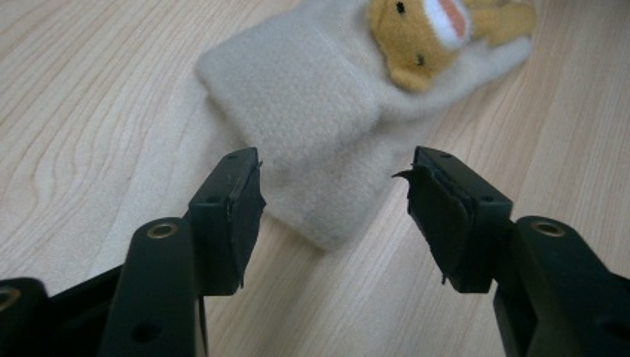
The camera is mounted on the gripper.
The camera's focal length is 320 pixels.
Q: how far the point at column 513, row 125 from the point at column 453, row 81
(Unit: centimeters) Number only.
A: 5.6
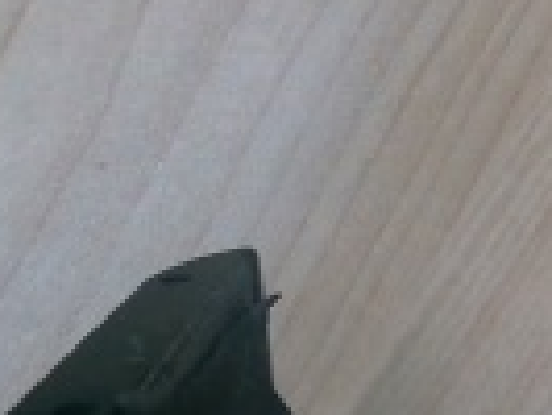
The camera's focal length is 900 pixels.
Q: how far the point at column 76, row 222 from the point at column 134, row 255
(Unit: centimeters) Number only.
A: 1.0
